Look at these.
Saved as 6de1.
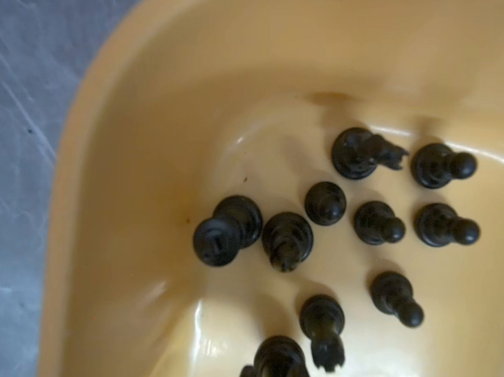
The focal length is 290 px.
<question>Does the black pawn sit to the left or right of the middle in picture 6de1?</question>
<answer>Right.</answer>
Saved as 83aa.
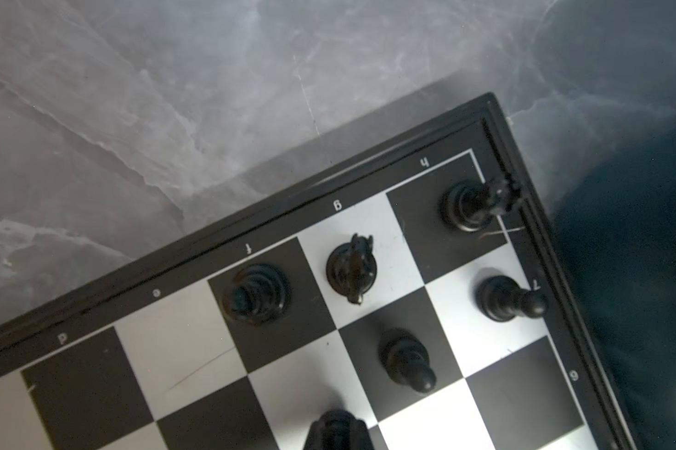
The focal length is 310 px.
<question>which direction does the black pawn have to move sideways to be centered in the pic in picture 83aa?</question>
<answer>Left.</answer>
